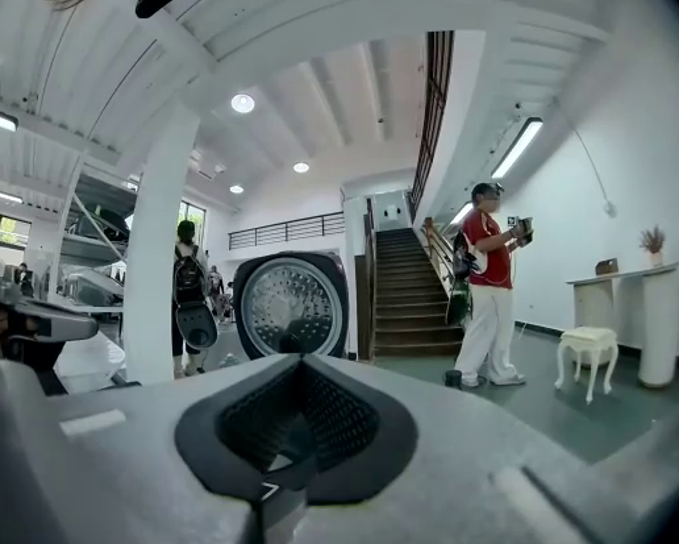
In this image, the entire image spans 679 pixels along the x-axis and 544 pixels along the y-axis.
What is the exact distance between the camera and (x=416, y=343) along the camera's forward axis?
8.110ft

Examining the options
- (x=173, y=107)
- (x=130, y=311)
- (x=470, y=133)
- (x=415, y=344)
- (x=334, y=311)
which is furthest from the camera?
(x=415, y=344)

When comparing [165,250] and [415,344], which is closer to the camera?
[165,250]

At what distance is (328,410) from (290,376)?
0.084ft

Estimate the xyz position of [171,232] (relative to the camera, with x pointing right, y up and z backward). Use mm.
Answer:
(-1054, 238, -973)

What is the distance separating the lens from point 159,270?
2.965ft

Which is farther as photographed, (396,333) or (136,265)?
(396,333)

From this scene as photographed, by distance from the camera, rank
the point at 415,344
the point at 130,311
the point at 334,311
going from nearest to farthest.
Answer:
1. the point at 334,311
2. the point at 130,311
3. the point at 415,344

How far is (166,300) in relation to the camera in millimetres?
929

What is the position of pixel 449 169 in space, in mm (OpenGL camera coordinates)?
(1527, 1339, -2382)

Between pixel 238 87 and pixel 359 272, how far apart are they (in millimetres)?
2186

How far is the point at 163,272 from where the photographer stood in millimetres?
924

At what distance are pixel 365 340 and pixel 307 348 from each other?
2092 mm

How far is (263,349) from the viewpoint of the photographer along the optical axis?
16.25 inches

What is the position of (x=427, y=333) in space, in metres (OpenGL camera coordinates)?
(1.146, -0.805, -2.520)

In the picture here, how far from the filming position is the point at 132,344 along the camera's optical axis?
2.409ft

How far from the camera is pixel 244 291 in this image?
417mm

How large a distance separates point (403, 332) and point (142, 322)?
8.882 feet

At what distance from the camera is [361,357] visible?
233.4 cm

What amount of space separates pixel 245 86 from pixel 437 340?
10.581 feet

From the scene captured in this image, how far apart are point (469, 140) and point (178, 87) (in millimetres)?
2919

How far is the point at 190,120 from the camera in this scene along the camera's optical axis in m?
1.02

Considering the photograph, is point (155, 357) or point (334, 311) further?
point (155, 357)
